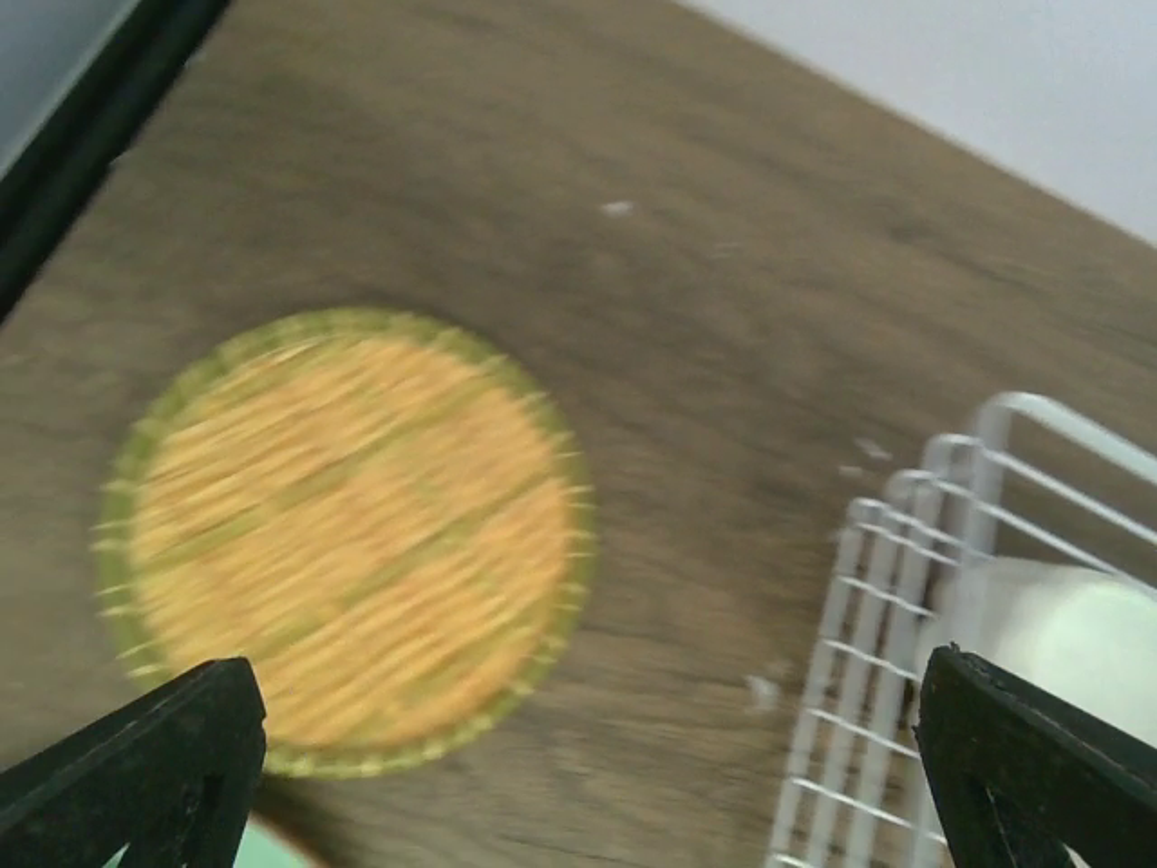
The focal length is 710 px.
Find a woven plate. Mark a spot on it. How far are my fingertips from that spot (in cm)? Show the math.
Where the fingertips would meet: pixel (590, 698), depth ≈ 9.5 cm
Woven plate: pixel (348, 505), depth ≈ 28.2 cm
Forward = object depth - fingertip depth = 28.2 - 9.5 = 18.7 cm
Right of the fingertips ≈ -9.5 cm
Down from the fingertips ≈ -0.9 cm
Total distance = √(forward² + right² + down²) = √(18.7² + (-9.5)² + (-0.9)²) = 21.0 cm
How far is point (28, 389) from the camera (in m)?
0.27
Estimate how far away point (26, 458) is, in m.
0.26
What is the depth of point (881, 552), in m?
0.35
